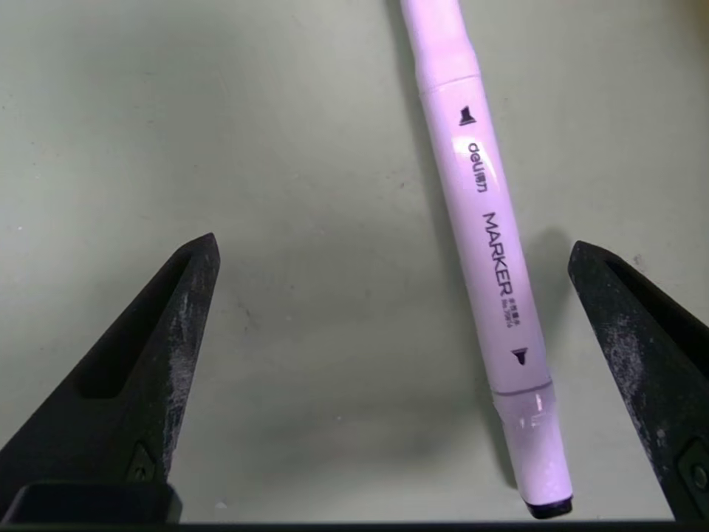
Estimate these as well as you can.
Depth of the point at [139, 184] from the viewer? 138 millimetres
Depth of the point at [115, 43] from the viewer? 136 millimetres
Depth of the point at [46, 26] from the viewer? 137 millimetres
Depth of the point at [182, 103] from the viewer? 136 millimetres
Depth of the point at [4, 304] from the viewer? 143 millimetres
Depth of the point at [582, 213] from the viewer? 132 millimetres
